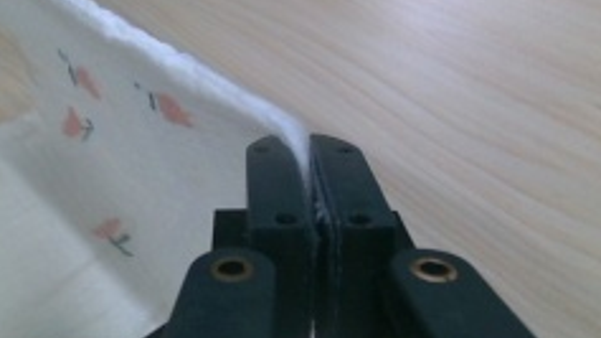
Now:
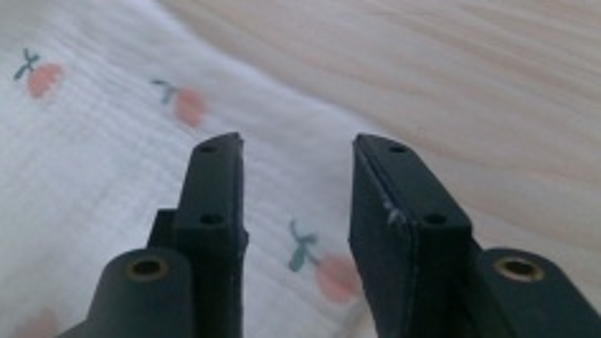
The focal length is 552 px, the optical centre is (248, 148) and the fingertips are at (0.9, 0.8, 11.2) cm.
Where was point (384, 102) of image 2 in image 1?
[524, 171]
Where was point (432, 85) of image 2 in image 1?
[567, 163]
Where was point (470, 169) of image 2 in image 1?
out of view
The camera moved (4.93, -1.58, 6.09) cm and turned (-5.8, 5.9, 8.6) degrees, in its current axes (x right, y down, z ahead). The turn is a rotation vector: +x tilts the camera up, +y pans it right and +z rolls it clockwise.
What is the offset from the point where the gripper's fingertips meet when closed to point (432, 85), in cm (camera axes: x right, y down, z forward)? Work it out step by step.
Same point in image 1: (567, 163)
Lens distortion: small
Corrected for the turn = (567, 163) rotated by (5.8, -5.9, -8.6) degrees = (492, 66)
Disparity in x = 492 − 432 = 60 px
Pixels from centre = 492 − 248 = 244 px
Depth = (focal length × move right − pixels from centre × move ahead) / disparity = (552 × 4.93 − 244 × 6.09) / 60 = (2721.36 − 1485.96) / 60 = 1235.4 / 60 = 20.6 cm
Right of the camera = (x − centre x) × depth / focal length = (432 − 248) × 20.6 / 552 = 6.9 cm
Down from the camera = (y − centre y) × depth / focal length = (85 − 148) × 20.6 / 552 = -2.4 cm
From the fingertips = (right, down, depth) − fingertips = (6.9, -2.4, 20.6) − (0.9, 0.8, 11.2) = (6.0, -3.2, 9.4) cm
Is that point where the fingertips would close? no
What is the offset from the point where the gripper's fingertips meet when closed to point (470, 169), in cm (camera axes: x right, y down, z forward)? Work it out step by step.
Same point in image 1: out of view, so can't triangulate
Depth by eye ≈ 17.7 cm
Right of the camera = (x − centre x) × depth / focal length = (470 − 248) × 17.7 / 552 = 7.1 cm
Down from the camera = (y − centre y) × depth / focal length = (169 − 148) × 17.7 / 552 = 0.7 cm
From the fingertips = (right, down, depth) − fingertips = (7.1, 0.7, 17.7) − (0.9, 0.8, 11.2) = (6.2, -0.1, 6.5) cm
Is that point where the fingertips would close? no
